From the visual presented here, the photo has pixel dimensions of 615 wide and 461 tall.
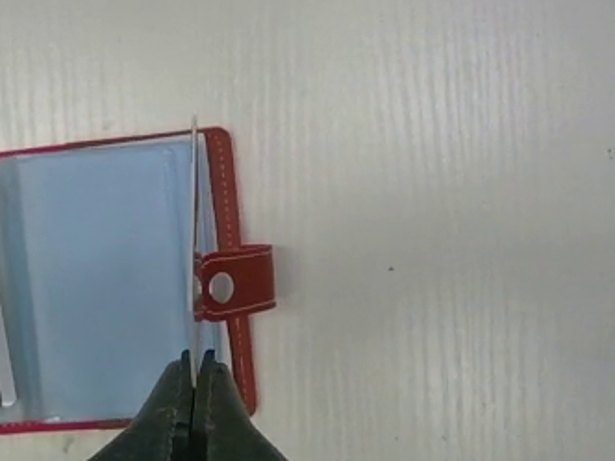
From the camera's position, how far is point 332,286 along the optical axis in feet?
0.847

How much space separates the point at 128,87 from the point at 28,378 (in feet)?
0.359

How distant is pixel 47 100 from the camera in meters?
0.254

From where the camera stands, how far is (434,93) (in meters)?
0.256

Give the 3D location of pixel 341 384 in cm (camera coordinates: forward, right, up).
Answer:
(25.9, 1.2, -5.5)

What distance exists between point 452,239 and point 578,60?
0.072 meters

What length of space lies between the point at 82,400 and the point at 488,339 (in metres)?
0.145

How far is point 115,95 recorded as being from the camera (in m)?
0.254

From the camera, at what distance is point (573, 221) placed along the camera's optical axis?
0.259m

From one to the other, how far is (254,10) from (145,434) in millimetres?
186

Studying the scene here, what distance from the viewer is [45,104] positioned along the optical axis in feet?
0.832

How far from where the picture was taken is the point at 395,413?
26.0 cm

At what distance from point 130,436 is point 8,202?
0.565 ft

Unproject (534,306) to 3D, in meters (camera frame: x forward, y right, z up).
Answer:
(0.260, 0.078, -0.027)

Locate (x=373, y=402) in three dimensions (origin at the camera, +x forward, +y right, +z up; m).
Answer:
(0.260, 0.023, -0.062)

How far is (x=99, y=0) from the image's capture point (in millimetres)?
253

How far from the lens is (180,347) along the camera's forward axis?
0.250m

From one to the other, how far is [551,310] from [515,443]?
0.161 ft
